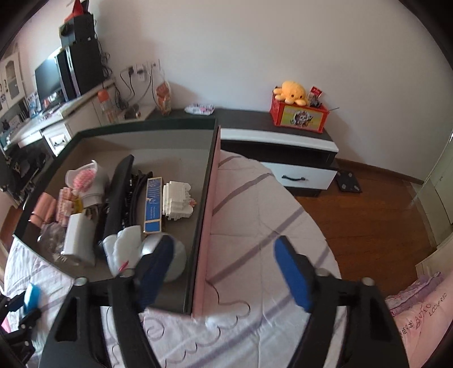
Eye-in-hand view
How wide should I open the fingers to get around the white brick model (inches)? 1.2
Please determine how far apart the low cabinet seen at (x=283, y=141) and the long blue carton seen at (x=153, y=202) are. (Unit: inches) 32.2
How far from the camera would you say the low cabinet is (inches)? 33.3
Distance of the white brick model from the lens (inches)? 6.8
